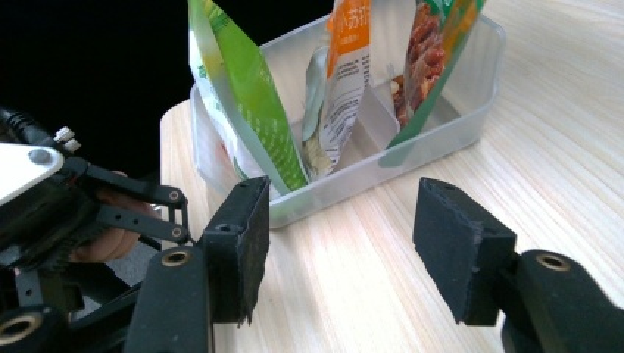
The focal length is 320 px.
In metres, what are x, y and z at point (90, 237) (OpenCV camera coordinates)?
(-0.130, 0.036, 0.187)

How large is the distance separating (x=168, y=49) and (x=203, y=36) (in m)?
0.779

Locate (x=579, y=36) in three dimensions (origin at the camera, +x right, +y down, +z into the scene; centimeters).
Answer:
(26.6, -14.0, 31.6)

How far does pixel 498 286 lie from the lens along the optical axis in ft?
0.238

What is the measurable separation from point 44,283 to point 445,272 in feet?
0.649

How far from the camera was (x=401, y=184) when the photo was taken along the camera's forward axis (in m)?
0.280

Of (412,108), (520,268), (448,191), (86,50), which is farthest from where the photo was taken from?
(86,50)

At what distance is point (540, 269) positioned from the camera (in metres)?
0.064

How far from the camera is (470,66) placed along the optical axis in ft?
0.879

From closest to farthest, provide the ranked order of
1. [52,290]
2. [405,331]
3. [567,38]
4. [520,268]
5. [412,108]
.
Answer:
[520,268] < [52,290] < [405,331] < [412,108] < [567,38]

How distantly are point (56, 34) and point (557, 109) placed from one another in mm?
1002

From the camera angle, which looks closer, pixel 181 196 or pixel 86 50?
pixel 181 196

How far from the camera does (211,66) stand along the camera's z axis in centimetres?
20.0

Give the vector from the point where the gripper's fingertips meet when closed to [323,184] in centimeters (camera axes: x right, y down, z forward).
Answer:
(0.0, 0.0, 13.3)

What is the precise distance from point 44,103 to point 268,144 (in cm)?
96.7

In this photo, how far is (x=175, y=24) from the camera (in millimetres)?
819

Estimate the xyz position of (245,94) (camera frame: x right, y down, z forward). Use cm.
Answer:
(-4.5, -5.5, 21.7)

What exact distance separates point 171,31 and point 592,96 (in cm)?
87.8

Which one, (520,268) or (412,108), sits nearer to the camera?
(520,268)

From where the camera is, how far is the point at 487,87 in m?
0.249

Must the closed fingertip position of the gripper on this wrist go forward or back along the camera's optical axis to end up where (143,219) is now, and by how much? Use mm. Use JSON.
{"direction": "forward", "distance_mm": 71}

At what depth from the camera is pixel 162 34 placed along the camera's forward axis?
2.718ft

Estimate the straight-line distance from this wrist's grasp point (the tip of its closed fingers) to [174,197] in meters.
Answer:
0.127

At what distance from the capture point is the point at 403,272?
0.236 metres

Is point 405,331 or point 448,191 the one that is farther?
point 405,331

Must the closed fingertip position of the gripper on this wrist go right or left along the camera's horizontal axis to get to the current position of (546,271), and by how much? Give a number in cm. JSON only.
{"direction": "right", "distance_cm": 3.8}

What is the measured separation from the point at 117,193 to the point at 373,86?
0.897 feet
